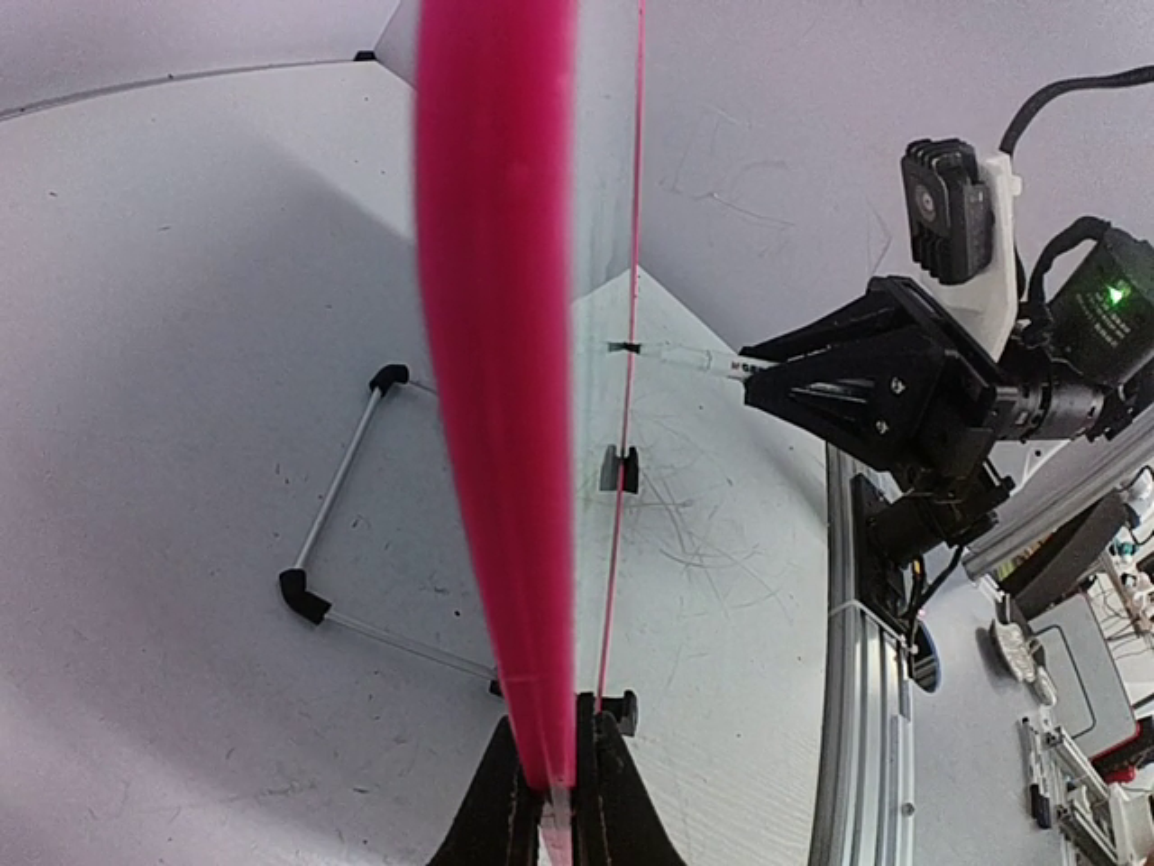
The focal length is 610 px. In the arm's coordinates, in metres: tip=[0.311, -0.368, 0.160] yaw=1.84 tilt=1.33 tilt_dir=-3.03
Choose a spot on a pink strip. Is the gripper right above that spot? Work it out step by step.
Pink strip: pixel (494, 414)
Going straight down, the gripper lands at: (333, 826)
Error right in the image ≈ -0.046 m (as if seen from straight overhead; perspective puts the point's pixel right of the landing spot)
Error up in the image ≈ -0.009 m (as if seen from straight overhead; perspective puts the point's pixel above the landing spot)
Image right, in the arm's axes = (cos(yaw), sin(yaw)) = (cos(1.84), sin(1.84)) = (-0.266, 0.964)
Image up, in the arm's axes = (-sin(yaw), cos(yaw)) = (-0.964, -0.266)
Move = error right * image right + error up * image up = -0.046 * (-0.266, 0.964) + (-0.009) * (-0.964, -0.266) = (0.021, -0.042) m
Goal = tip + move = (0.311, -0.368) + (0.021, -0.042) = (0.332, -0.410) m
Length of the move = sqrt(0.021^2 + (-0.042)^2) = 0.047 m
Lined up (within 0.02 m)? 0.047 >= 0.02, so no
